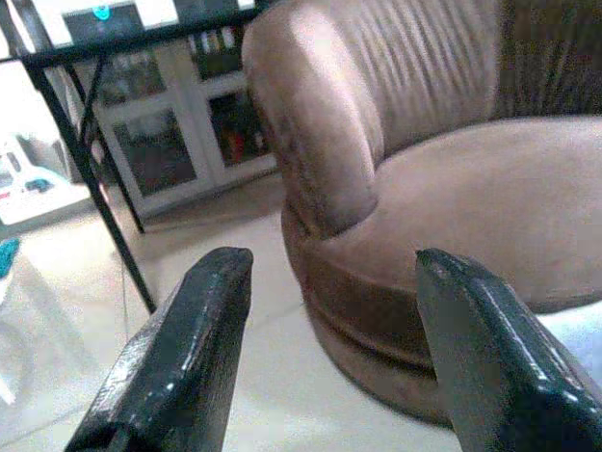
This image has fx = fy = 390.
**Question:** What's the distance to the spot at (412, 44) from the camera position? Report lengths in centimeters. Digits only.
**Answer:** 80.9

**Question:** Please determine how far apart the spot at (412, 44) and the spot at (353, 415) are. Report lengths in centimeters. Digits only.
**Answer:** 74.6

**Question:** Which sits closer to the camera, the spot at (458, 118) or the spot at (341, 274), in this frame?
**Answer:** spot at (341, 274)

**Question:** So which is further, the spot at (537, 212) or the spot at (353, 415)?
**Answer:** spot at (353, 415)

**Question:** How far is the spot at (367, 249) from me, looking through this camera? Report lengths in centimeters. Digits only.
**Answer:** 57.5

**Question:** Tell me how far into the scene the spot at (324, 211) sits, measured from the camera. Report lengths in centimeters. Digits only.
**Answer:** 59.0

